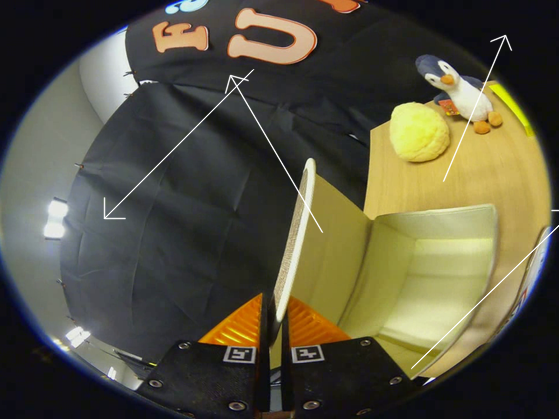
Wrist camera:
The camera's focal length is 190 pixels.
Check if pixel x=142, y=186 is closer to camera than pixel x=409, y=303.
Nope
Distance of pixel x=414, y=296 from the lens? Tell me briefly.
About 26.7 centimeters from the camera.
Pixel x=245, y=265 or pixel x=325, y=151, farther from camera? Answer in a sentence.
Pixel x=325, y=151 is the more distant one.
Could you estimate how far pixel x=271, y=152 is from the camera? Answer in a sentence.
It's 86.7 centimeters away.
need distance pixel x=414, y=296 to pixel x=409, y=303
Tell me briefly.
~2.0 centimeters
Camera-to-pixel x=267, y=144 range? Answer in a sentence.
I'd estimate 85.9 centimeters.
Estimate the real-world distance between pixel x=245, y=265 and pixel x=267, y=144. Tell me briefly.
64.5 centimeters or so.
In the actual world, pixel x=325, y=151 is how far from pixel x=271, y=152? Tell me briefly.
~28.3 centimeters
